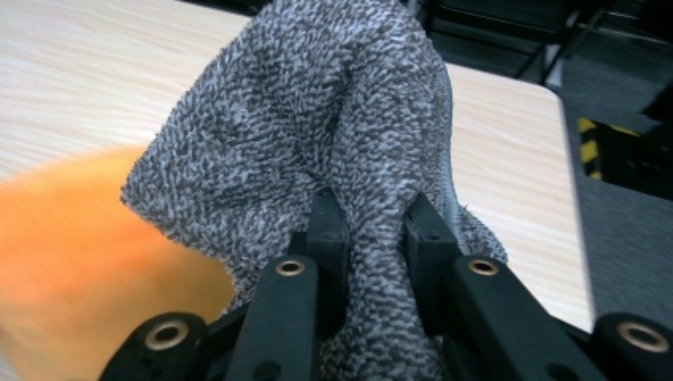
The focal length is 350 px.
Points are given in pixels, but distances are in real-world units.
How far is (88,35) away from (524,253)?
0.534m

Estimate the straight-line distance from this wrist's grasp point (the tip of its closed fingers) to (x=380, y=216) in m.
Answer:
0.030

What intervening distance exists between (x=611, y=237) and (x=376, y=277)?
1260mm

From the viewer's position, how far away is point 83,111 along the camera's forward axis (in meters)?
0.338

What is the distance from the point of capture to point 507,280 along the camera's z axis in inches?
2.60

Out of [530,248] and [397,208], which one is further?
[530,248]

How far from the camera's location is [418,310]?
77mm

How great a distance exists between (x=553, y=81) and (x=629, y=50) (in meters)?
0.603

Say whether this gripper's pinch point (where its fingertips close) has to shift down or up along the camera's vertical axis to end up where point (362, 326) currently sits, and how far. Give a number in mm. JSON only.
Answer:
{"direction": "down", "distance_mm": 22}

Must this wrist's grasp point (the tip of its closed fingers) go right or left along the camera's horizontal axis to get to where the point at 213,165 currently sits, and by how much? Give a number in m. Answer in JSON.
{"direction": "left", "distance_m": 0.045}

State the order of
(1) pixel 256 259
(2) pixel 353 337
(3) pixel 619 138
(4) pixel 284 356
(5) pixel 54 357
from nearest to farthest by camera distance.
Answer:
(4) pixel 284 356 < (2) pixel 353 337 < (1) pixel 256 259 < (5) pixel 54 357 < (3) pixel 619 138

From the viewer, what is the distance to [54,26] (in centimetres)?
42.6

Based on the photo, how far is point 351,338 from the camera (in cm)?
7.4

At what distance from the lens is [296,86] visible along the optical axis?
9.2 centimetres

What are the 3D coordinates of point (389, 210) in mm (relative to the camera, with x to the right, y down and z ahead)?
(13, 5, 83)

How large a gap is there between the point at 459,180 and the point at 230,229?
0.858ft

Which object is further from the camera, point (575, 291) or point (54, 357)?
point (575, 291)

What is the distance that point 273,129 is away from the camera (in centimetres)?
9.8

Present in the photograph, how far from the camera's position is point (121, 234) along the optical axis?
25.9 cm

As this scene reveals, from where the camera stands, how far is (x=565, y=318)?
246mm

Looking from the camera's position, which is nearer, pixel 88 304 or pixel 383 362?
pixel 383 362

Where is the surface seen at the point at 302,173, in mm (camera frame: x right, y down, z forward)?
(-10, -5, 102)

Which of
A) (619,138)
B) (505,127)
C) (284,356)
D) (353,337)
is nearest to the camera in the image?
(284,356)

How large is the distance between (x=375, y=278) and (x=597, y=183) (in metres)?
1.392

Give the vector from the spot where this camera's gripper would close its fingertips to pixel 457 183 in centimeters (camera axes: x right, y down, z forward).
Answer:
(10.4, -1.3, 20.5)

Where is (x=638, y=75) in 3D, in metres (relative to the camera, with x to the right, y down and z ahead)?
(1.377, -0.521, 1.558)
